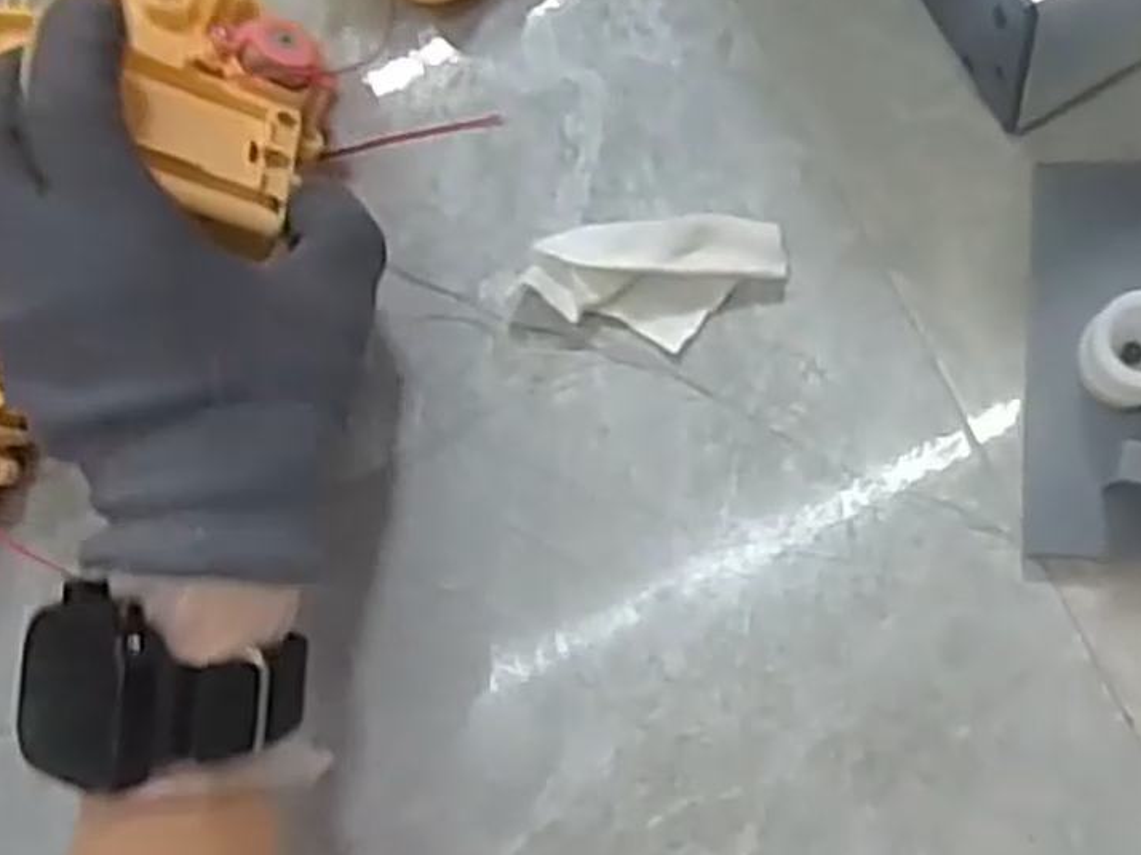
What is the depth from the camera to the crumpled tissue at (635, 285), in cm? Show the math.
Edges: (515, 290), (789, 264)
Real size across the line of sight ≈ 8.0 cm
Size in the image = √((789 − 515)² + (290 − 264)²) = 275 px
Focal length ≈ 1200 px
Distance from the camera = focal length × real size ÷ size in the image = 1200 × 8.0 ÷ 275 = 34.9 cm
